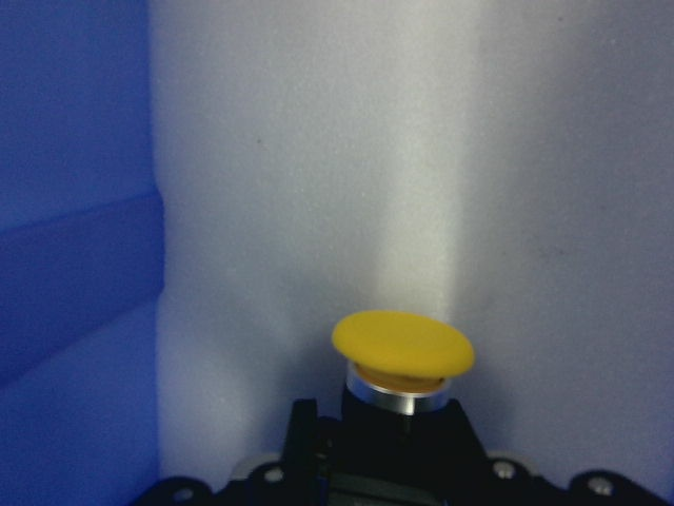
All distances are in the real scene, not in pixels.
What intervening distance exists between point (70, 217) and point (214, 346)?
6.9 cm

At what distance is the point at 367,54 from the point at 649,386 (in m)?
0.136

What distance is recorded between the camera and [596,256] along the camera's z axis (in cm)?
14.9

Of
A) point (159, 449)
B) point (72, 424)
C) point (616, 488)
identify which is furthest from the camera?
point (159, 449)

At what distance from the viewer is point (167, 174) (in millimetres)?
158

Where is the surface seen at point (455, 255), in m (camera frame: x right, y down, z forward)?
(0.036, 0.001, 0.154)

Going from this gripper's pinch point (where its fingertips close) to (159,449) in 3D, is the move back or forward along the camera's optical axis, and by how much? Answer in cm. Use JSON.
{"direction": "forward", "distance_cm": 2.1}

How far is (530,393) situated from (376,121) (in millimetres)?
101

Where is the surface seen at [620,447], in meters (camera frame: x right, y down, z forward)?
(0.093, 0.064, 0.161)

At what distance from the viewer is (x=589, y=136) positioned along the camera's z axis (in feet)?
0.464

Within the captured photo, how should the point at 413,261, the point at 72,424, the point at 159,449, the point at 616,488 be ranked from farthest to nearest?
1. the point at 159,449
2. the point at 413,261
3. the point at 72,424
4. the point at 616,488

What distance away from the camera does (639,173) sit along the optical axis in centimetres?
14.2

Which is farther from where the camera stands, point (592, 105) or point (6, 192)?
point (592, 105)

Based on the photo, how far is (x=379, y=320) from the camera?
0.155 meters

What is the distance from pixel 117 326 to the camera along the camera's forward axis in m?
0.146

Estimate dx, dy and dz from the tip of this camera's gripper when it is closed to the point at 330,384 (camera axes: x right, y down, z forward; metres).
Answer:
(-0.015, -0.012, 0.009)

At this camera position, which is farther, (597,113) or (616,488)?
(597,113)

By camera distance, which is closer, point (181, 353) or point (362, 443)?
point (362, 443)

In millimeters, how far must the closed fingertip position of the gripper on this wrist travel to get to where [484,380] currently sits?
40

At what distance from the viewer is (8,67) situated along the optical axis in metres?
0.099

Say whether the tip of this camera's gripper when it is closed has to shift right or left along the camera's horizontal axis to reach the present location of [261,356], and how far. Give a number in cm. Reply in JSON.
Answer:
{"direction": "left", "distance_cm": 3.8}

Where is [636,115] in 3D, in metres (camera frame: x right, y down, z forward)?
(0.085, -0.039, 0.139)

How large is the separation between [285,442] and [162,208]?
8.4 centimetres

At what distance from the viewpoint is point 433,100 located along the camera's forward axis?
14.4cm

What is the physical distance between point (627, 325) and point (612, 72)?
0.249 ft

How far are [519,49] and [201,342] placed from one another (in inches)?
5.39

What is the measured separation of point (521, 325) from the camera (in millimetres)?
156
